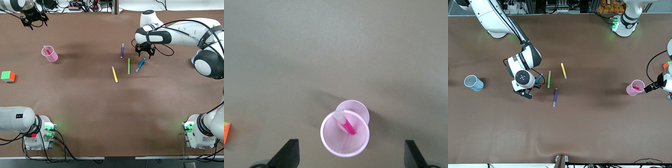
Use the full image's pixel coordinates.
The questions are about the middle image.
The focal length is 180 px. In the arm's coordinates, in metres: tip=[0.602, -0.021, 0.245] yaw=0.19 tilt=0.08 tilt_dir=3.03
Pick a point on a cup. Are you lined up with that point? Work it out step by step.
Cup: at (353, 145)
Where the gripper would land: (367, 103)
Error right in the image ≈ -0.027 m
Error up in the image ≈ -0.074 m
Image right, in the arm's axes = (cos(yaw), sin(yaw)) = (cos(0.19), sin(0.19)) = (0.982, 0.189)
Image up, in the arm's axes = (-sin(yaw), cos(yaw)) = (-0.189, 0.982)
Move = error right · image right + error up · image up = -0.027 · (0.982, 0.189) + (-0.074) · (-0.189, 0.982) = (-0.013, -0.078) m
Target = tip + move = (0.602, -0.021) + (-0.013, -0.078) = (0.589, -0.099) m
Distance to move = √((-0.013)² + (-0.078)²) = 0.079 m
Lined up (within 0.02 m)? 0.079 ≥ 0.02, so no
